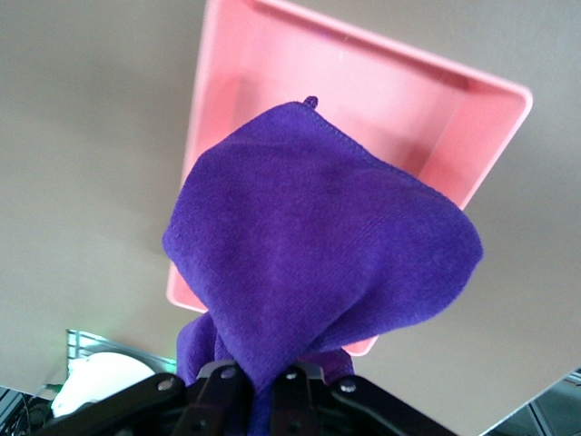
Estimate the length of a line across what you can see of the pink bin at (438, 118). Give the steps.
Real size ≈ 25.4 cm
Opposite edges: (195, 86), (523, 119)
Size in pixels = √((523 − 195)² + (119 − 86)²) = 330 px
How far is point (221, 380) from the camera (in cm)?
11.4
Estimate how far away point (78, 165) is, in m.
0.435
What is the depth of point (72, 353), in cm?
65.1
